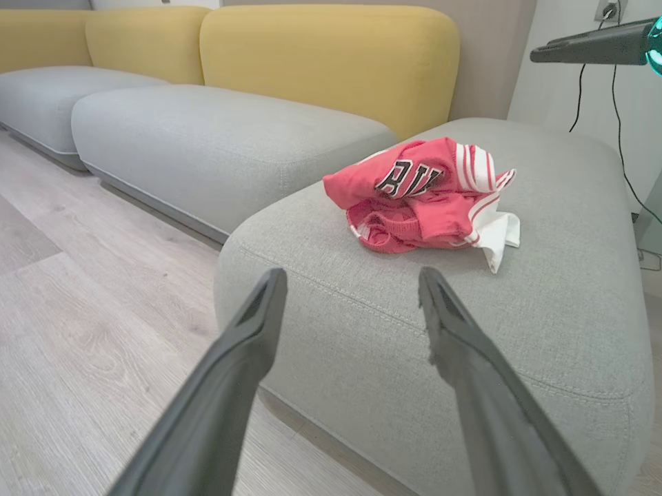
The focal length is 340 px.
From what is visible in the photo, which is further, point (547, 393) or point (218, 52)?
point (218, 52)

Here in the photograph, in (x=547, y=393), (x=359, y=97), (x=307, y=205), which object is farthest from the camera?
(x=359, y=97)

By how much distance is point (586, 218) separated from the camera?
0.49 meters

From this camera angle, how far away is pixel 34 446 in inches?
22.98

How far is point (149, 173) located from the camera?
110.0cm

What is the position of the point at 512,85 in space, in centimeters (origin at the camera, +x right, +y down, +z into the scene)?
(69.3, -62.6, 120.4)

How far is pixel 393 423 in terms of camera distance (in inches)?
15.17

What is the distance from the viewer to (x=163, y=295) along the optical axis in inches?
35.49

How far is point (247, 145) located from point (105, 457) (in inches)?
26.44

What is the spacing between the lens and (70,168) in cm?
164.2

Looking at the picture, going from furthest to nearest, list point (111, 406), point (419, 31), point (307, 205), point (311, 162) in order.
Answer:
1. point (419, 31)
2. point (311, 162)
3. point (111, 406)
4. point (307, 205)

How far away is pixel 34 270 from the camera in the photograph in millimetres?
988

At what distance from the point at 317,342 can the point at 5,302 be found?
91.8cm

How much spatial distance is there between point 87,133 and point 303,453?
1.36 meters

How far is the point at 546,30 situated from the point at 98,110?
1.62m

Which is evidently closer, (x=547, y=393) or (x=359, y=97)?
(x=547, y=393)

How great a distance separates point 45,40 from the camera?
208.1 centimetres

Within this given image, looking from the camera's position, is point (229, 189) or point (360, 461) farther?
point (229, 189)

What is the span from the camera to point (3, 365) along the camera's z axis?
0.72 m

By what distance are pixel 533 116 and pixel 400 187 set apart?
47.54 inches

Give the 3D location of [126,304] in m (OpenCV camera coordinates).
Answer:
(-0.503, 0.140, 0.873)

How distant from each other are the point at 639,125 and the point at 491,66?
55.6 centimetres

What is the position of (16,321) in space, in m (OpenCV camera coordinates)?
(-0.733, 0.171, 0.823)
